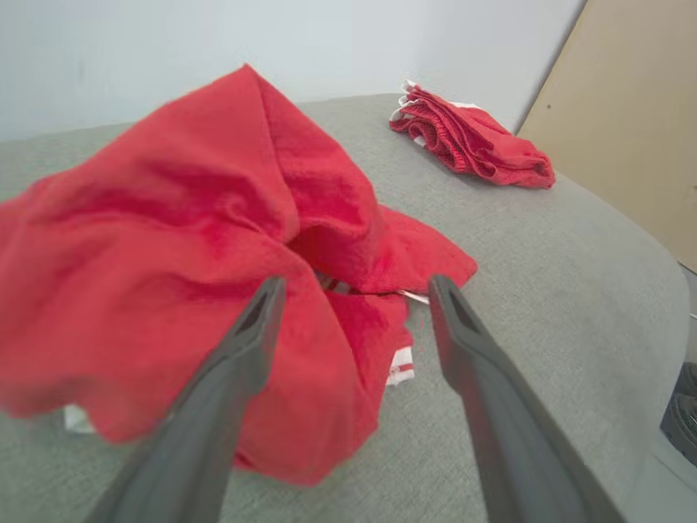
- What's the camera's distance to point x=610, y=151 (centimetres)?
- Close to 108.6 centimetres.
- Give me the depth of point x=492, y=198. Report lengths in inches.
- 14.0 inches, roughly.
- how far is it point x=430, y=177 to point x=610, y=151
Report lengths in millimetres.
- Looks like 1078 millimetres.
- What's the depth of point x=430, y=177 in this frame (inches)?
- Point x=430, y=177 sits about 14.0 inches away.
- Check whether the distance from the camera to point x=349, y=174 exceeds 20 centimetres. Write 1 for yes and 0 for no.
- 0
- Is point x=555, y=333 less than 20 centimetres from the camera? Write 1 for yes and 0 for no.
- 0
